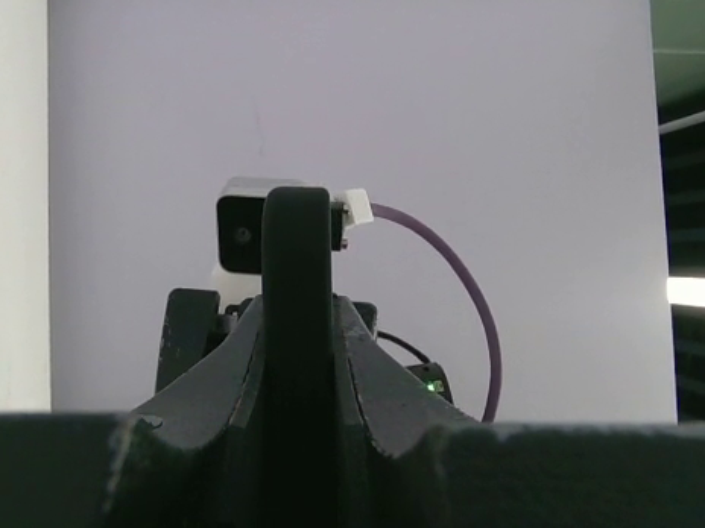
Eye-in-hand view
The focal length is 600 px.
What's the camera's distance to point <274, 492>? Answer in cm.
It's 9.6 centimeters away.
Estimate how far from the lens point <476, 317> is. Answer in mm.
Its depth is about 907 millimeters.
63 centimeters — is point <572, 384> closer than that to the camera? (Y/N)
N
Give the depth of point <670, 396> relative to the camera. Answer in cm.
96.4 centimeters, roughly.
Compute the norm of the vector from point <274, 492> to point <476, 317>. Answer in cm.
The distance is about 83.5 centimeters.
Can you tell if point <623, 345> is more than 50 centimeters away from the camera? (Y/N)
Y
